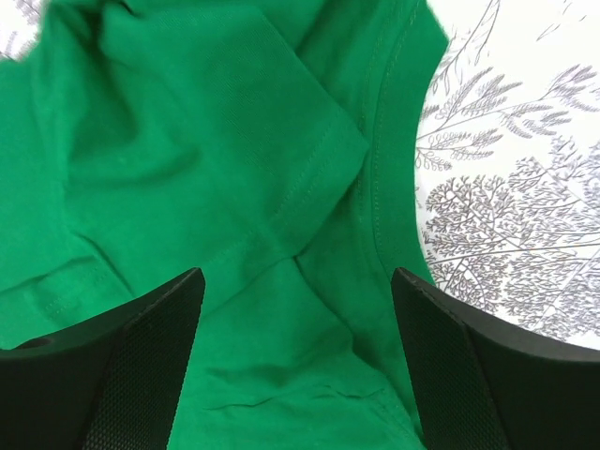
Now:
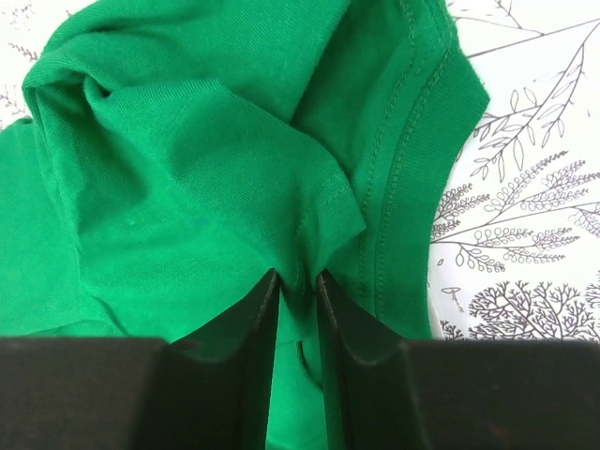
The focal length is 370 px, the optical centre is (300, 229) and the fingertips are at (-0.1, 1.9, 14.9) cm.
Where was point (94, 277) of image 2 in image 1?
[80, 215]
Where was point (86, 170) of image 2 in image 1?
[89, 95]
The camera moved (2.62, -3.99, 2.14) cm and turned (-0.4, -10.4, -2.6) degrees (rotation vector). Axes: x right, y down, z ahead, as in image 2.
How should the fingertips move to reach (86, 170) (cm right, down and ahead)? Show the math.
In image 1: (89, 95)
Lens distortion: small
Without the rotation = (89, 95) rotated by (0.4, 10.4, 2.6) degrees = (176, 95)
Shift in x = 176 − 86 = 90 px
Pixels from centre = 176 − 300 = -124 px
Depth = (focal length × move right − pixels from centre × move ahead) ÷ shift = (370 × 2.62 − (-124) × 2.14) ÷ 90 = (969.4 − (-265.36)) ÷ 90 = 1234.76 ÷ 90 = 13.7 cm
Right of the camera = (x − centre x) × depth ÷ focal length = (86 − 300) × 13.7 ÷ 370 = -7.9 cm
Down from the camera = (y − centre y) × depth ÷ focal length = (170 − 229) × 13.7 ÷ 370 = -2.2 cm
Offset = (right, down, depth) − fingertips = (-7.9, -2.2, 13.7) − (-0.1, 1.9, 14.9) = (-7.8, -4.1, -1.2) cm
Is that point where the fingertips would close? no
